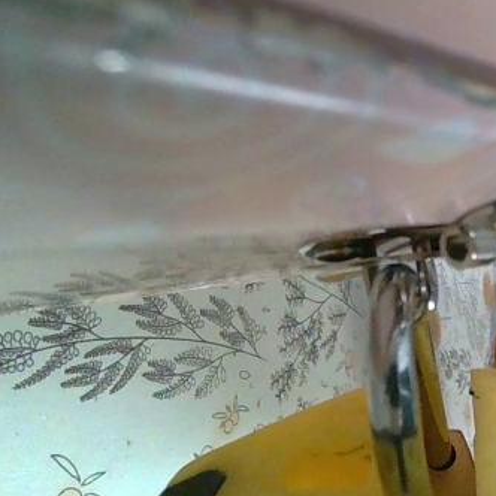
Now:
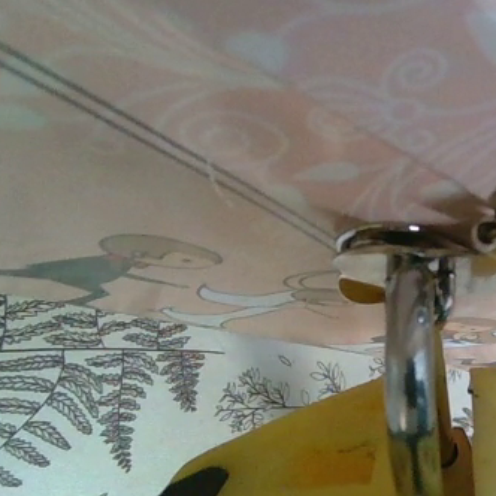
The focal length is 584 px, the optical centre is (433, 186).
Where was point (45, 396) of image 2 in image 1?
out of view
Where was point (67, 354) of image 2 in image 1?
out of view
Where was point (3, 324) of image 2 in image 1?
out of view
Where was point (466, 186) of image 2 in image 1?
moved
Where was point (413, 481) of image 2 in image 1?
on the gripper
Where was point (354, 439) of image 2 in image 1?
on the gripper
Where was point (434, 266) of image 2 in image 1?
on the gripper
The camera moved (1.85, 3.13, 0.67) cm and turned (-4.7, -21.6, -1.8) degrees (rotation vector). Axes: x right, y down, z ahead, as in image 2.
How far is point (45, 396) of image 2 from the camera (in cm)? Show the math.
Match in image 1: out of view, so can't triangulate
Depth ≈ 12.8 cm
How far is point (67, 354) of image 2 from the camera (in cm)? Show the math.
Match in image 1: out of view, so can't triangulate
Depth ≈ 13.2 cm
